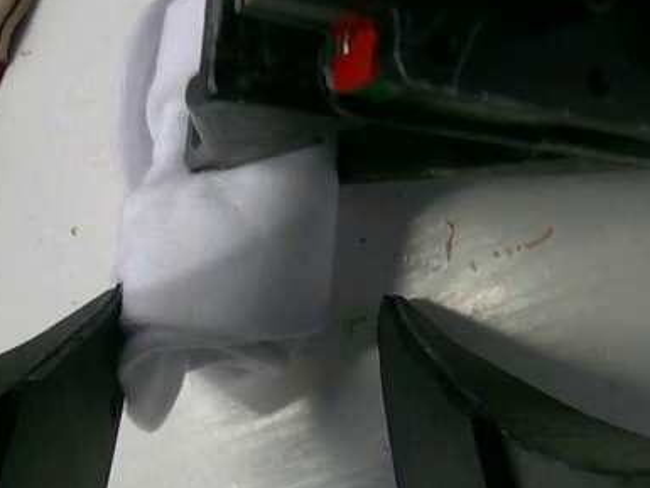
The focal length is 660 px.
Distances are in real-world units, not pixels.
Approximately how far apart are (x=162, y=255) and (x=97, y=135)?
0.312 ft

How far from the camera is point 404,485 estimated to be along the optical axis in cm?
12.2

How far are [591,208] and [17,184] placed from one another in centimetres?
18.4

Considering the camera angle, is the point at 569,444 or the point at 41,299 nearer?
the point at 569,444

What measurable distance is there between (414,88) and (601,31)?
0.078 feet

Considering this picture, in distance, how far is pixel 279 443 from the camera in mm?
165

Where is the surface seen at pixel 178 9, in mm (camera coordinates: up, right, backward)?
(53, -33, -145)

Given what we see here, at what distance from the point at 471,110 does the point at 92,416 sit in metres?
0.085

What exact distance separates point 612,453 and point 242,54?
2.18 inches

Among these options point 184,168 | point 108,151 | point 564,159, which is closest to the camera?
point 564,159

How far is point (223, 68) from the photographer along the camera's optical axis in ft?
0.228

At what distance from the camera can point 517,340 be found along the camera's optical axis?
0.467 feet

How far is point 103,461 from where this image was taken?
0.407 feet

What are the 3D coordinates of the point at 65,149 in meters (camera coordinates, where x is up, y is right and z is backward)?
(0.032, -0.087, -0.216)

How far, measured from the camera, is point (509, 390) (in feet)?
0.306

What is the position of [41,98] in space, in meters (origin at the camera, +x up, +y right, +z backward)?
(0.051, -0.100, -0.225)

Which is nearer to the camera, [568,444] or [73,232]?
[568,444]

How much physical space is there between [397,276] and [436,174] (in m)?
0.038

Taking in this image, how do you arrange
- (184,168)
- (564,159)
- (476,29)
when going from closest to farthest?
(476,29) → (564,159) → (184,168)

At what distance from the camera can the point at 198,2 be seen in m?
0.141

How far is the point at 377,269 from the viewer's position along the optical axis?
0.159 meters

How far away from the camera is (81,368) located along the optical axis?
109mm
